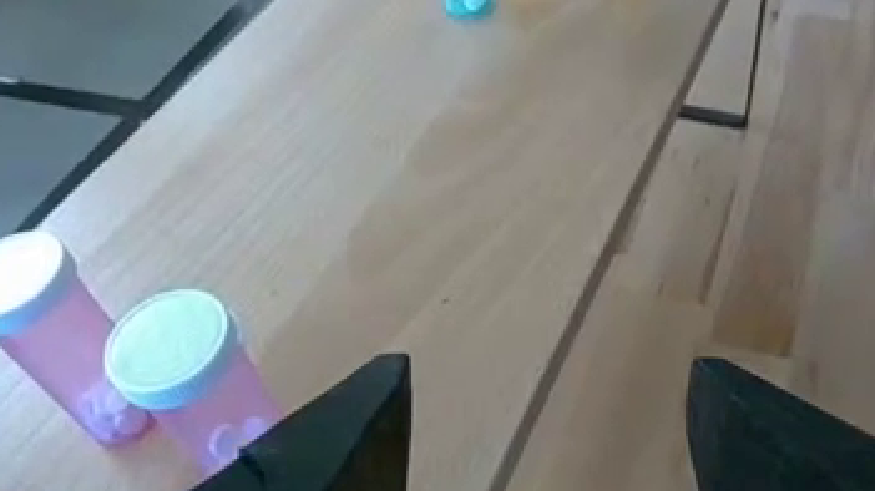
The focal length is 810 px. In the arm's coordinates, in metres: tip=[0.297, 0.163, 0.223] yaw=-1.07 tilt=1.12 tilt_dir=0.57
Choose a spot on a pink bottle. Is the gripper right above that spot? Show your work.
Pink bottle: at (23, 300)
Where the gripper would land: below the picture
Offset right in the picture ≈ -0.120 m
Offset up in the picture ≈ 0.055 m
Picture right, in the arm's axes = (cos(yaw), sin(yaw)) = (cos(-1.07), sin(-1.07)) = (0.480, -0.877)
Picture up, in the arm's axes = (-sin(yaw), cos(yaw)) = (0.877, 0.480)
Move = offset right × picture right + offset up × picture up = -0.120 × (0.480, -0.877) + 0.055 × (0.877, 0.480) = (-0.009, 0.132) m
Goal = tip + move = (0.297, 0.163) + (-0.009, 0.132) = (0.288, 0.295) m
Distance to move = √((-0.009)² + 0.132²) = 0.132 m
Lined up (within 0.02 m)? 0.132 ≥ 0.02, so no
